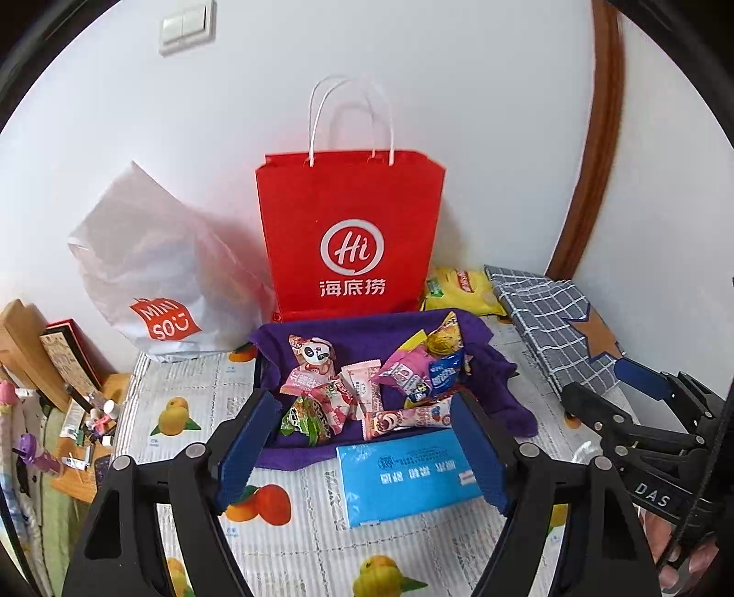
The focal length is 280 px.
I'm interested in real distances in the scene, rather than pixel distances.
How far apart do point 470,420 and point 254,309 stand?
1.266 feet

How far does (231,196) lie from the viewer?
38.1cm

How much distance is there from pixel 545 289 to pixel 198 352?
0.72 meters

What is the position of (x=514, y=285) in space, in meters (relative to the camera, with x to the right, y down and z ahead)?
(0.326, -0.072, 0.542)

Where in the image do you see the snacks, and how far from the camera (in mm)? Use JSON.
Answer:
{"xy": [367, 391], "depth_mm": 361}

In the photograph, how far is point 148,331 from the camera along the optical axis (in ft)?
1.09

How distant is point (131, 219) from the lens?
0.21 metres

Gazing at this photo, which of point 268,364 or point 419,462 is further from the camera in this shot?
point 268,364

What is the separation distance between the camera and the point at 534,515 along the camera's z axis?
4.6cm

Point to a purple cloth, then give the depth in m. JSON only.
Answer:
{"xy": [500, 395], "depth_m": 0.341}

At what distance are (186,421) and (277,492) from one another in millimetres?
167

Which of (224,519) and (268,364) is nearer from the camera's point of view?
(224,519)

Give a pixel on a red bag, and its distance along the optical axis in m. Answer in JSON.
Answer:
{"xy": [349, 234], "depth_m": 0.350}

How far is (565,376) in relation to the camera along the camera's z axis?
36.3 cm

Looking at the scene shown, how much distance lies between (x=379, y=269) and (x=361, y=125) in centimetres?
22.7

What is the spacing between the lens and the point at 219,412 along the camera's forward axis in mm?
340

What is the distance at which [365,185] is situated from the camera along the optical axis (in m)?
0.30

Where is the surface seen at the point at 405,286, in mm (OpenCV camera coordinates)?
(64, -49, 418)

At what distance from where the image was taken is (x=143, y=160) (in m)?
0.29

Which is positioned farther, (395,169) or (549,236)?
(549,236)
